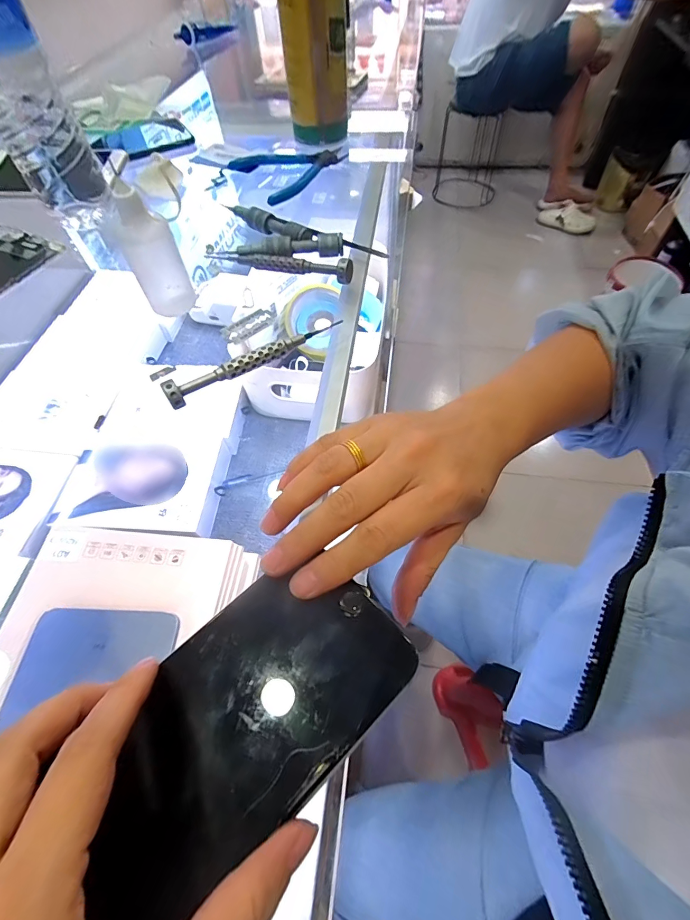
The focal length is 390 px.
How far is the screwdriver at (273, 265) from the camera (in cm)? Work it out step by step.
Opposite edges: (210, 257), (353, 264)
Physical span across the view ≈ 11.5 cm
Span in pixels = √((353 - 210)² + (264 - 257)²) = 143 px
Distance = focal length × physical span / span in pixels = 390 × 11.5 / 143 = 31.4 cm
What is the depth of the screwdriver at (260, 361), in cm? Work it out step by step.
Opposite edges: (159, 386), (342, 320)
Physical span across the view ≈ 12.8 cm
Span in pixels = √((342 - 159)² + (386 - 320)²) = 195 px
Distance = focal length × physical span / span in pixels = 390 × 12.8 / 195 = 25.6 cm
